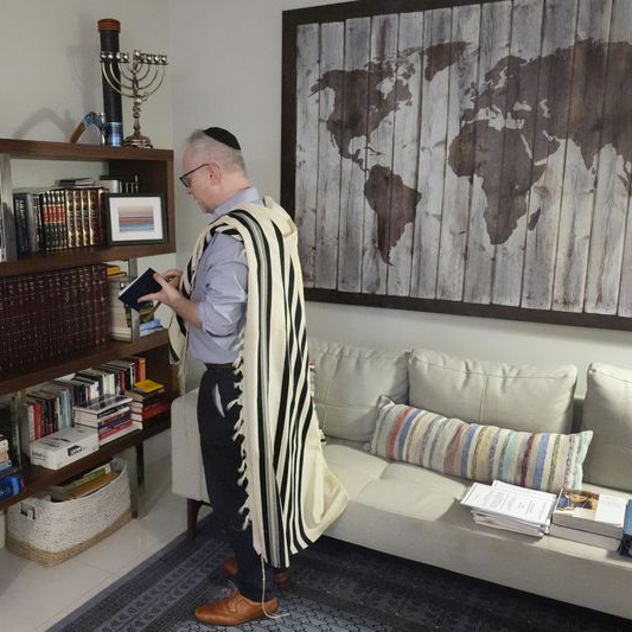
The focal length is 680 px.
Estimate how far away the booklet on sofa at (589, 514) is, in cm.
215.2
